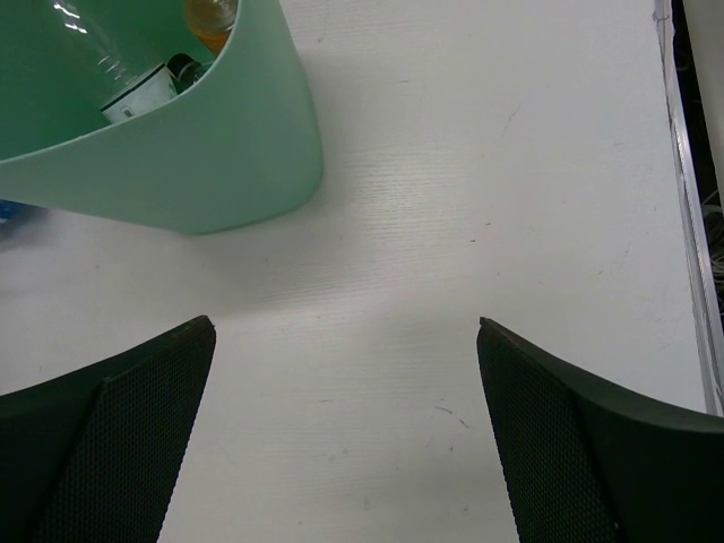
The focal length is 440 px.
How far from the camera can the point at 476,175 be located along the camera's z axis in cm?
42.5

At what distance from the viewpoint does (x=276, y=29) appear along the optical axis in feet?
0.80

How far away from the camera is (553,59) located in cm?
42.4

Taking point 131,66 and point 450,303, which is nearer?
point 131,66

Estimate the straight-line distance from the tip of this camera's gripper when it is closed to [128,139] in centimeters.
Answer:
14.0

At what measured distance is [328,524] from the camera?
420 millimetres

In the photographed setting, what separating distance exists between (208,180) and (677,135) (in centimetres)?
42.2

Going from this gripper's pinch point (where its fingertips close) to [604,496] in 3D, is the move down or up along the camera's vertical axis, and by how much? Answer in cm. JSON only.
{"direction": "down", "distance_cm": 1.9}

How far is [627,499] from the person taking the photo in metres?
0.07

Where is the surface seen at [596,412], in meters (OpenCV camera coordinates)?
(0.040, 0.023, 0.075)

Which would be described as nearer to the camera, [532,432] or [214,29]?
[532,432]

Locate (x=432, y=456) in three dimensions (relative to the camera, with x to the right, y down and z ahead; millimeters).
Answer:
(66, 167, 414)

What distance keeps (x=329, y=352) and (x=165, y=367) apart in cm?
31.9

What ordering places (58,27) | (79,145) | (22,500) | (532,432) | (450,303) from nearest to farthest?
(22,500), (532,432), (79,145), (58,27), (450,303)

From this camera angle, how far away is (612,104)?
416mm

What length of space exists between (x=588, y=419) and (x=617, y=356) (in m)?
0.38

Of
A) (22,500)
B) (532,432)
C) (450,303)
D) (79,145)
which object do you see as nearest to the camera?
(22,500)

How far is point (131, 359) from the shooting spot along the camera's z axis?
10.5 cm

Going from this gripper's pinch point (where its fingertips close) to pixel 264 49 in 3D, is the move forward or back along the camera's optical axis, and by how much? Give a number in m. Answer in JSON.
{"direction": "forward", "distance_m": 0.071}

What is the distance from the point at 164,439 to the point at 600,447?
0.10 metres

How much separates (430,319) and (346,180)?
0.16 meters

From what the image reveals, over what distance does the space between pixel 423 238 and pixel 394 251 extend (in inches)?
1.22

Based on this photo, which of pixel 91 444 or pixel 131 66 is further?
pixel 131 66

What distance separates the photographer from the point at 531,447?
0.10 meters

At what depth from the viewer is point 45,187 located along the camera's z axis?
0.23 meters

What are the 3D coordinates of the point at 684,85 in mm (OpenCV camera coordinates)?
(314, -188, 427)

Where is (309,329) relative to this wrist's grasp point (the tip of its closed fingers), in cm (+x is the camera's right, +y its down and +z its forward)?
(-4.5, 3.4, 28.3)
